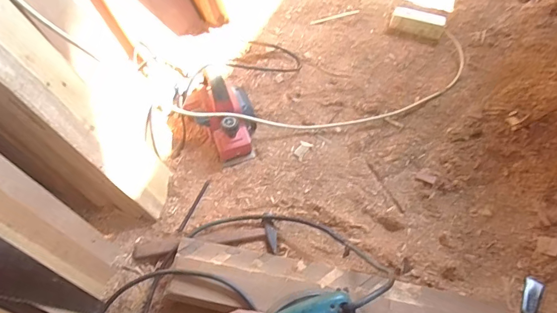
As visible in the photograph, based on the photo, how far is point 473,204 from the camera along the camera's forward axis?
0.873 m

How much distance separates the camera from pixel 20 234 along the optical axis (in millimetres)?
570

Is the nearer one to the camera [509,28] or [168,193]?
[168,193]

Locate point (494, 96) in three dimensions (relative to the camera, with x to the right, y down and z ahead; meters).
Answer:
(0.579, -0.160, 1.040)

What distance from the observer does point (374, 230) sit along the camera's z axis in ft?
2.717

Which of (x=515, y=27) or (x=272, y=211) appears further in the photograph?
(x=515, y=27)

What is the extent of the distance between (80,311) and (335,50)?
2.956 feet

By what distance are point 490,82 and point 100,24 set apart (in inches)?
41.34

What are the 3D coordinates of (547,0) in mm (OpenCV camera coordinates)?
(874, -507, 1264)

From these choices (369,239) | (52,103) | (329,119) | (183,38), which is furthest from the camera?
(183,38)

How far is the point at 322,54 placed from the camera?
3.686 feet

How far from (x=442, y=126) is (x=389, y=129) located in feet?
0.455

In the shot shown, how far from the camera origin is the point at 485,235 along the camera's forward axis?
831 millimetres

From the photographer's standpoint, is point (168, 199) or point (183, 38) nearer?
point (168, 199)

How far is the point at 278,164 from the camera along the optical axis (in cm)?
90.6

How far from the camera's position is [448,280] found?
77.0 centimetres

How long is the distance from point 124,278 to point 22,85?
386 millimetres

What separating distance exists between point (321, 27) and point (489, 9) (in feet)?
1.940

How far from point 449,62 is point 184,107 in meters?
0.773

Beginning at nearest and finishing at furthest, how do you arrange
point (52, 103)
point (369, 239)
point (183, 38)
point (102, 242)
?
1. point (52, 103)
2. point (102, 242)
3. point (369, 239)
4. point (183, 38)

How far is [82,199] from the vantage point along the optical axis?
844 millimetres

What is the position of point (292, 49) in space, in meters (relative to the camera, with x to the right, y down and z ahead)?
(0.040, -0.312, 1.134)

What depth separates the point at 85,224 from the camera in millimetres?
684
